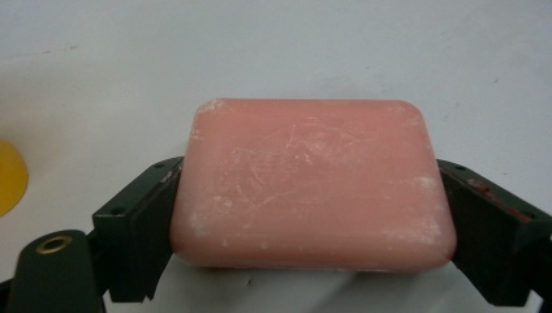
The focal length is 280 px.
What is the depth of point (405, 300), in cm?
8.8
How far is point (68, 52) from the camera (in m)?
0.150
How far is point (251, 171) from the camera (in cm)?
7.3
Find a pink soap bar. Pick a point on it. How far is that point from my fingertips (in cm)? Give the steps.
Where the fingertips would meet: pixel (301, 172), depth ≈ 11.2 cm
Pink soap bar: pixel (311, 192), depth ≈ 7.0 cm
Forward = object depth - fingertip depth = 7.0 - 11.2 = -4.2 cm
Right of the fingertips ≈ -0.2 cm
Down from the fingertips ≈ 0.2 cm
Straight-line distance = sqrt(forward^2 + right^2 + down^2) = sqrt((-4.2)^2 + (-0.2)^2 + 0.2^2) = 4.2 cm
